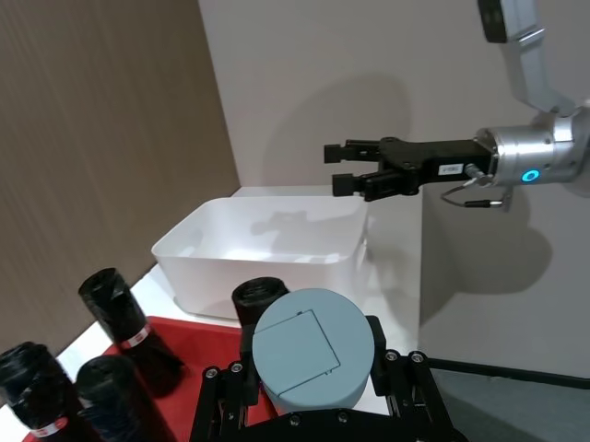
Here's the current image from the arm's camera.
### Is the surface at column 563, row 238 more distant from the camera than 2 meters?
no

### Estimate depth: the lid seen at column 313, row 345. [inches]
6.0 inches

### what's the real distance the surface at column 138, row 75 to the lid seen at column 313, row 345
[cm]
67.4 centimeters

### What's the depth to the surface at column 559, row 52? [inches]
27.5 inches

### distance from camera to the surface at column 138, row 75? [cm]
66.6 centimeters

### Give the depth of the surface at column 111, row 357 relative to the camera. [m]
0.265 meters

